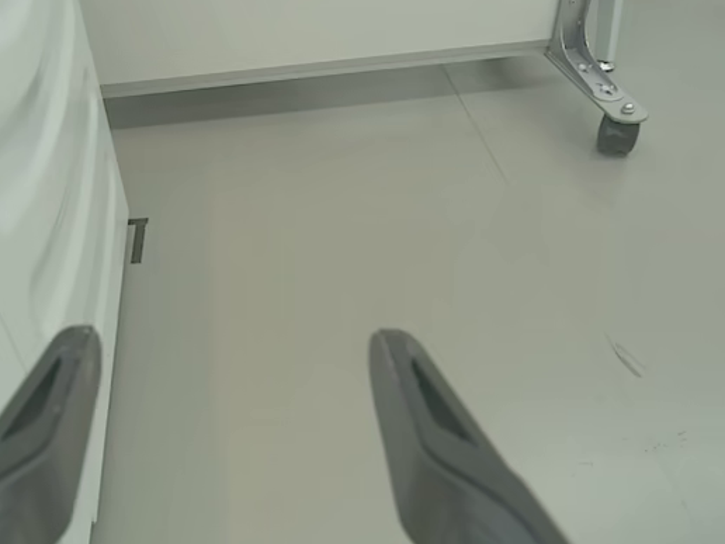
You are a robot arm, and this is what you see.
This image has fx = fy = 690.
**Question:** Find the distance between the spot at pixel (652, 231) and the camera.
**Answer:** About 0.786 m.

**Question:** Depth of the caster wheel near (617, 131) from the viewer?
**Answer:** About 0.870 m.

**Question:** delta depth the spot at pixel (204, 134) vs the spot at pixel (34, 286)?
**Answer:** About 0.525 m.

**Question:** Please give distance of the caster wheel near (617, 131) from the spot at pixel (287, 9).
**Answer:** About 0.403 m.

